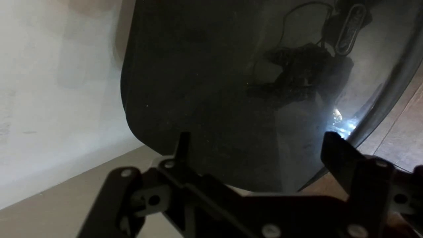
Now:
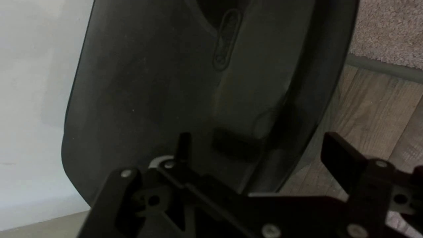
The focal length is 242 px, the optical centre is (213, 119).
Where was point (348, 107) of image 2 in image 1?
hidden
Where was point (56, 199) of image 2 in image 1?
[68, 163]
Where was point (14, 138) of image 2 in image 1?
[32, 107]
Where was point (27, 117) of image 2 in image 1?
[45, 83]
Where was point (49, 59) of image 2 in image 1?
[67, 14]
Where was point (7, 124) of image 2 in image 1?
[26, 92]
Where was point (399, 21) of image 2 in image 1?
out of view
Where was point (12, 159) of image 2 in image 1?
[30, 129]
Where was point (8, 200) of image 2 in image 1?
[26, 171]
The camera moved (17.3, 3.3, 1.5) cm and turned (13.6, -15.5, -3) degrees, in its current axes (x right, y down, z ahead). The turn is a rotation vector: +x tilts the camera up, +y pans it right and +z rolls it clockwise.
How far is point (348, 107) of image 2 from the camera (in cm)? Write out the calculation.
Same point in image 1: hidden, so can't triangulate
Depth ~ 69.9 cm
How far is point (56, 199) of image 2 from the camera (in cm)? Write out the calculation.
Same point in image 1: (68, 163)
Lens distortion: small
Corrected for the turn = (68, 163) rotated by (-13.6, 15.5, 3) degrees = (137, 211)
Shift in x = 137 - 56 = 81 px
Pixels from centre = 137 - 213 = -76 px
Depth = (focal length * move right - pixels from centre * move ahead) / shift = (242 * 17.3 - (-76) * 1.5) / 81 = (4186.6 - (-114)) / 81 = 4300.6 / 81 = 53.1 cm
